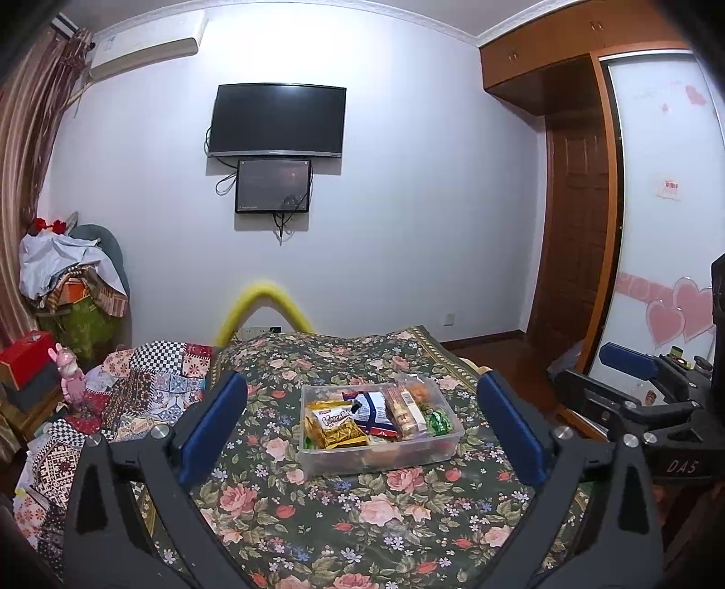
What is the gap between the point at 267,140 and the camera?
1.224 m

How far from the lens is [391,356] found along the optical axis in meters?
0.764

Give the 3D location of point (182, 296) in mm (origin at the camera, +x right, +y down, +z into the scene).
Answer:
(-1038, 18, 1360)

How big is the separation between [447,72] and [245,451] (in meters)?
2.235

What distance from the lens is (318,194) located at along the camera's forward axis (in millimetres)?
1456

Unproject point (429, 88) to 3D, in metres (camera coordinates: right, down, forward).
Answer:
(0.432, -1.347, 1.440)

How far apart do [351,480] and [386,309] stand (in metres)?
1.444

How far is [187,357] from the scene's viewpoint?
84.6 cm

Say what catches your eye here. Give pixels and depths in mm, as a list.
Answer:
- floral bedspread [372,521]: 280 mm

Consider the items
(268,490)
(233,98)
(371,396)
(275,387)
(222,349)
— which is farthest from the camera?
(233,98)

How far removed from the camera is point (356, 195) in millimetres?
1518

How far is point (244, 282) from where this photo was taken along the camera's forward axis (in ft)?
4.794

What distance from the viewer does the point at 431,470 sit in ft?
1.220

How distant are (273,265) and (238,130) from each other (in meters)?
0.781

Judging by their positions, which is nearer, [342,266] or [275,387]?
[275,387]

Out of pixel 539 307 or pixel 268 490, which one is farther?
pixel 539 307

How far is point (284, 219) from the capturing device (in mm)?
1441

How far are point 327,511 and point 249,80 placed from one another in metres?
1.821
